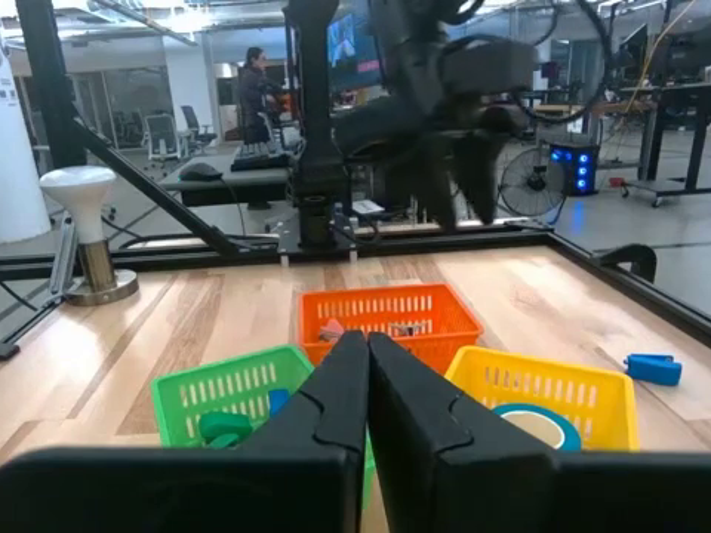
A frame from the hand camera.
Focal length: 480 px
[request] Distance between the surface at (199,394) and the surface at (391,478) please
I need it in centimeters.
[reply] around 30.7 cm
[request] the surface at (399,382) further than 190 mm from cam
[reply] nope
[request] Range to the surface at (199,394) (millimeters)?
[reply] around 354 mm
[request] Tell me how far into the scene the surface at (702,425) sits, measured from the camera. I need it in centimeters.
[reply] around 36.9 cm
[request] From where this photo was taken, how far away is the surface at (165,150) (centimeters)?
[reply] around 396.0 cm
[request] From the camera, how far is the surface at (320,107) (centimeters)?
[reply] around 67.4 cm
